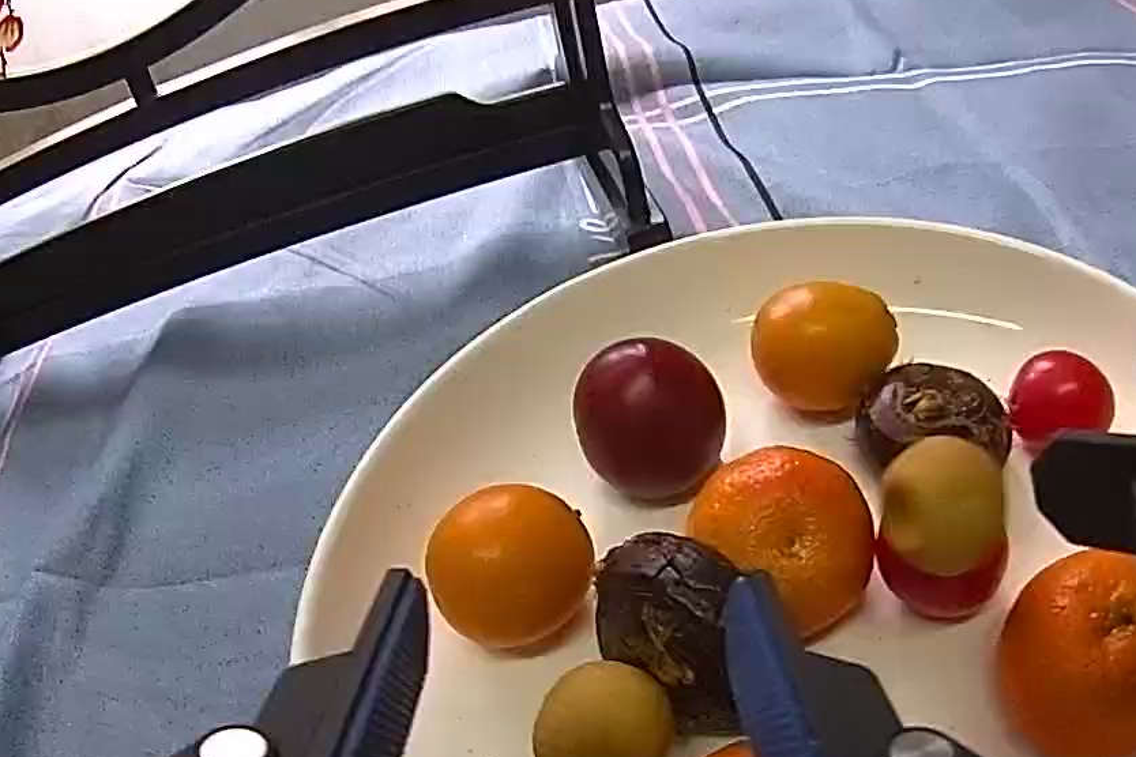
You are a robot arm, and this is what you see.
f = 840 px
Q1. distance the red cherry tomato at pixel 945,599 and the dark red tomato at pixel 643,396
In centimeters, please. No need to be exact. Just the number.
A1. 9

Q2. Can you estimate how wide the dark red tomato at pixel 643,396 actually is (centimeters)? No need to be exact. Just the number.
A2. 4

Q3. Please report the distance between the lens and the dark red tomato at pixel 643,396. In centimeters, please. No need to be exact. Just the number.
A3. 21

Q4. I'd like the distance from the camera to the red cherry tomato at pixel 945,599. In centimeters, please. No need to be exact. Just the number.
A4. 17

